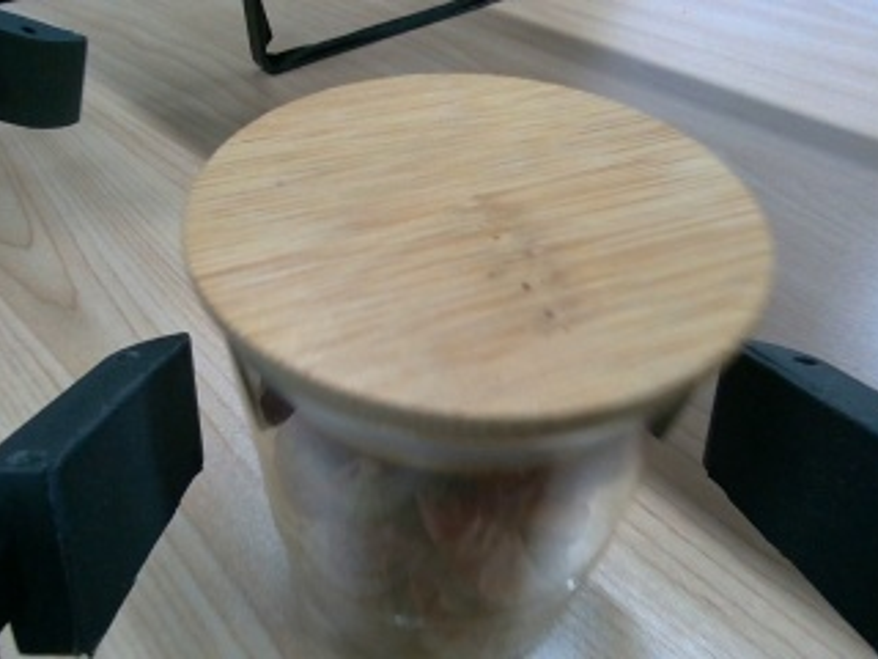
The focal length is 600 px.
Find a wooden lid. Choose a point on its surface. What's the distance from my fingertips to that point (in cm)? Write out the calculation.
Where the fingertips would meet: at (446, 363), depth: about 11.2 cm
Wooden lid: at (478, 253), depth: about 6.3 cm
Forward = object depth - fingertip depth = 6.3 - 11.2 = -4.9 cm
Right of the fingertips: about 0.0 cm
Down from the fingertips: about -1.4 cm
Distance = sqrt(forward^2 + right^2 + down^2) = sqrt((-4.9)^2 + 0.0^2 + (-1.4)^2) = 5.1 cm
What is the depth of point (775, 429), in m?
0.081
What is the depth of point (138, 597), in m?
0.120
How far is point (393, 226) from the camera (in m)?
0.067
